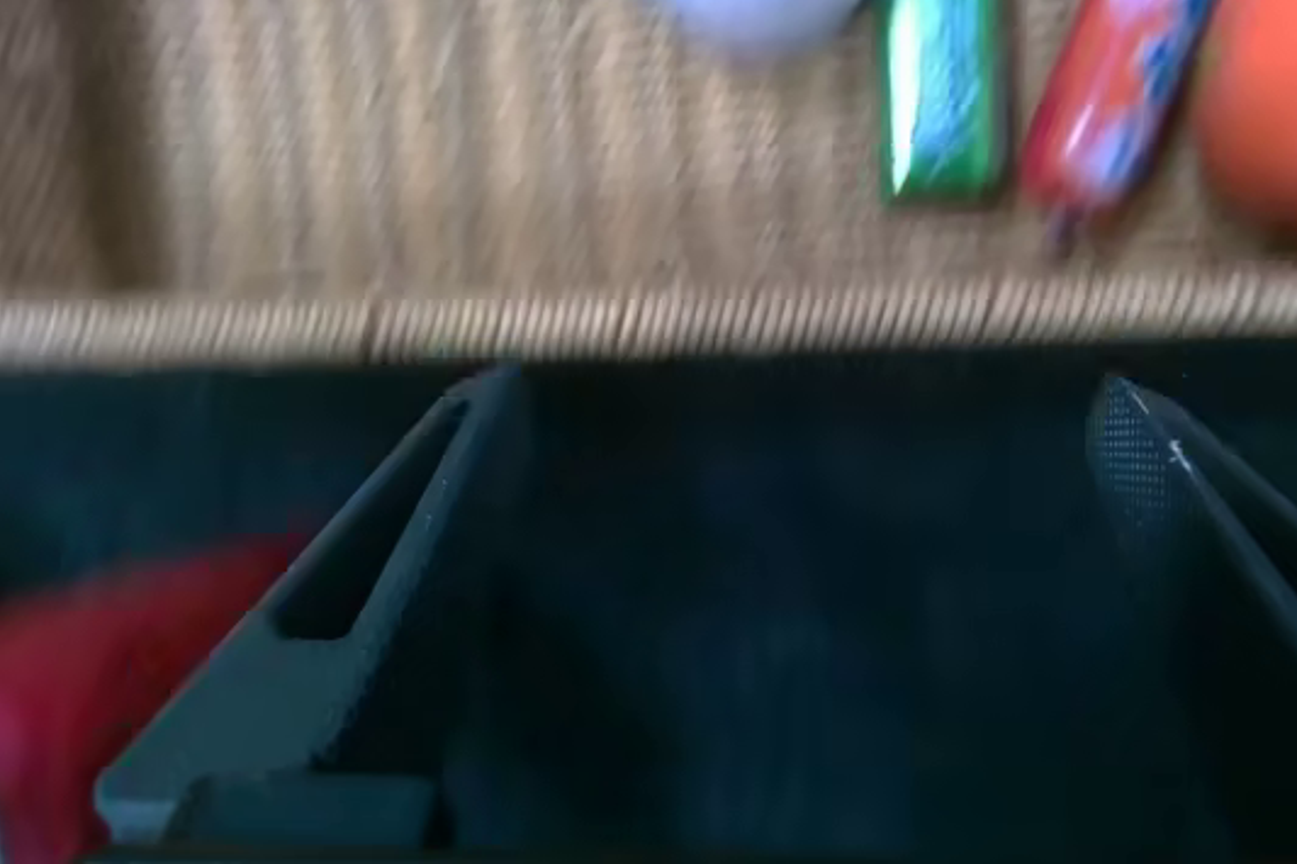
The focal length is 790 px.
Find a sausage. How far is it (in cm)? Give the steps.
Position in the image: (1113, 83)
Edges: (1049, 78), (1159, 125)
Apparent size = √((1159 - 1049)² + (125 - 78)²) = 120 px
True size ≈ 2.7 cm
Distance from the camera = focal length × true size / apparent size = 790 × 2.7 / 120 = 17.8 cm
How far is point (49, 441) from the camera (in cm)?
24.4
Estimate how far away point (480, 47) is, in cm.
21.9
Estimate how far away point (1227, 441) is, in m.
0.218
